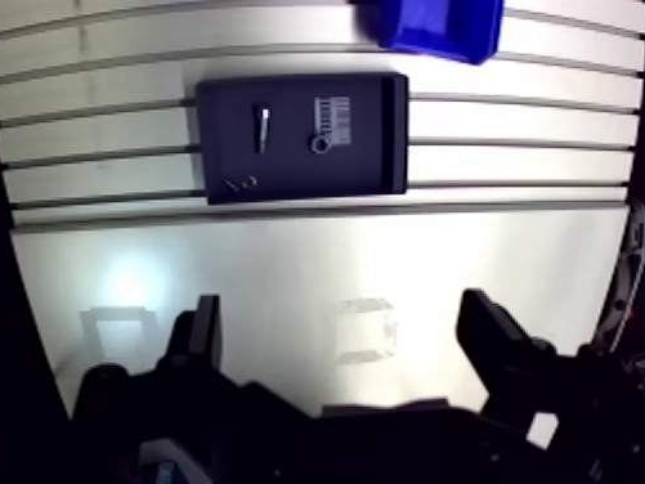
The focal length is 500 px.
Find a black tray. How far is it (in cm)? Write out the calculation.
Position in the image: (370, 161)
Endpoints: (200, 142), (407, 131)
Size in pixels = sqrt((407 - 200)**2 + (142 - 131)**2) = 207 px
True size ~ 20.9 cm
Depth = focal length * true size / size in pixels = 500 * 20.9 / 207 = 50.5 cm
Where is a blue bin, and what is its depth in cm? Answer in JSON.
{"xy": [433, 25], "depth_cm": 45.1}
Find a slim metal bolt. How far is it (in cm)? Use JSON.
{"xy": [263, 122], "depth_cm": 48.8}
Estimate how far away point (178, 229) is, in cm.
53.8
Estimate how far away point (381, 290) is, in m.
0.57
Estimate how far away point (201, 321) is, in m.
0.14
